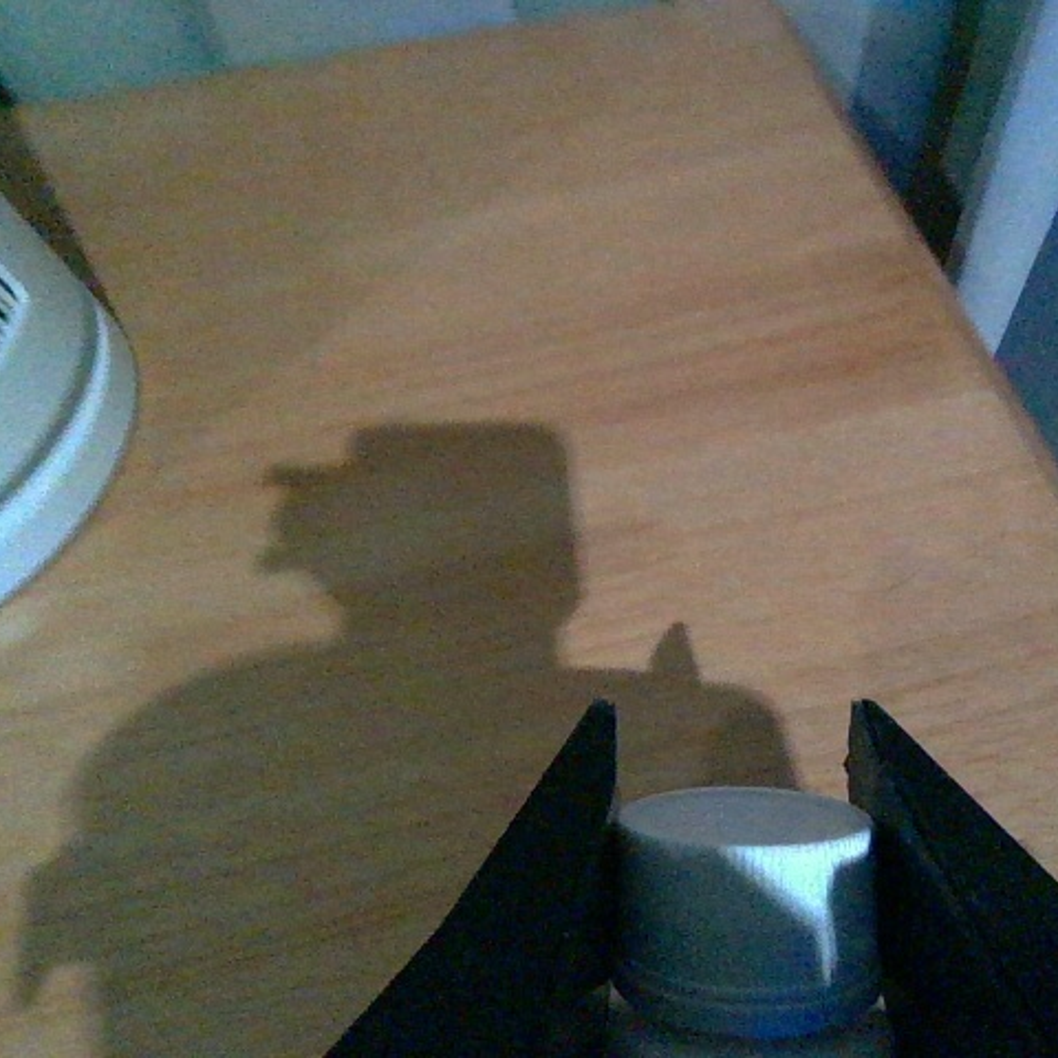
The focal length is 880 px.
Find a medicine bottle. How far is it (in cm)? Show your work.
Position in the image: (743, 904)
Edges: (618, 914), (876, 914)
Size in pixels = 876 − 618 = 258 px
Physical size ≈ 2.4 cm
Depth = focal length × physical size / size in pixels = 880 × 2.4 / 258 = 8.2 cm
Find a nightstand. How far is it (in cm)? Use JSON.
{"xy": [616, 331], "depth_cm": 24.0}
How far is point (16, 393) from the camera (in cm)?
18.8
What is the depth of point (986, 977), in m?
0.067
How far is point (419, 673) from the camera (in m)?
0.187
